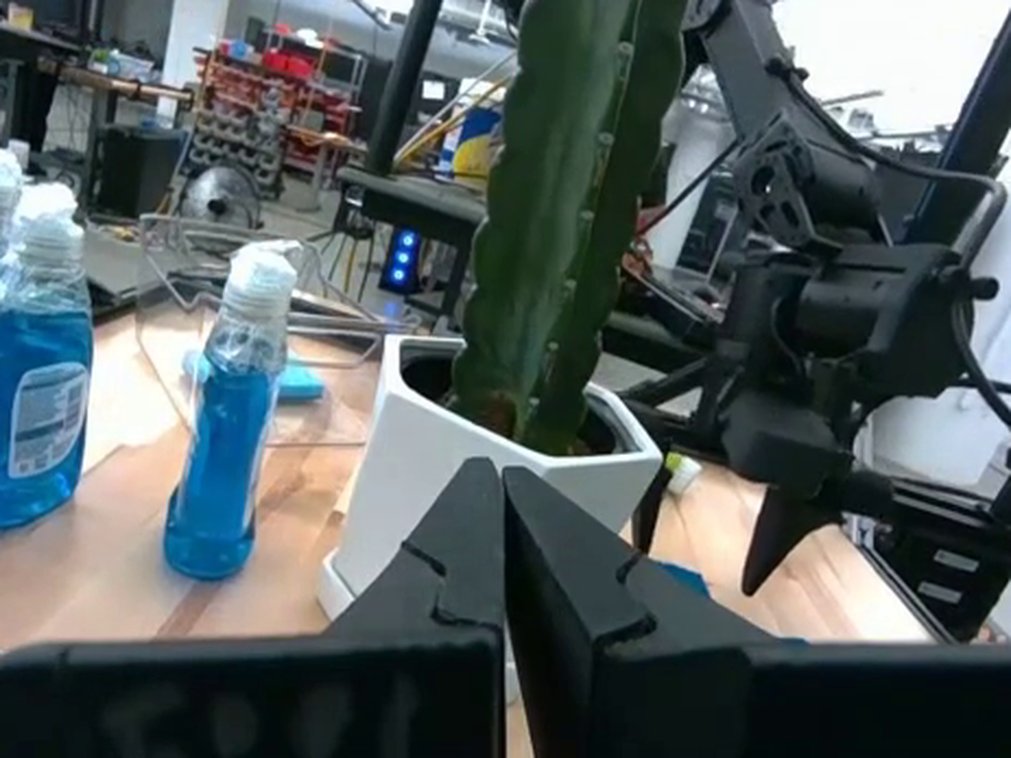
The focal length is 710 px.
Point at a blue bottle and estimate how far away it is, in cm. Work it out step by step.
Location: (22, 409)
Edges: (12, 526), (41, 186)
Size in pixels = sqrt((41 - 12)^2 + (526 - 186)^2) = 341 px
Actual size: about 17.3 cm
Distance = focal length * actual size / size in pixels = 710 * 17.3 / 341 = 36.0 cm
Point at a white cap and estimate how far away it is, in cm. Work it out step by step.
Location: (258, 285)
Edges: (257, 318), (262, 243)
Size in pixels = sqrt((262 - 257)^2 + (318 - 243)^2) = 75 px
Actual size: about 3.5 cm
Distance = focal length * actual size / size in pixels = 710 * 3.5 / 75 = 33.1 cm
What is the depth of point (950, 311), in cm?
34.4
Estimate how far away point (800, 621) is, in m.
0.53
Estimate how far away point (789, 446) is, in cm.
37.7
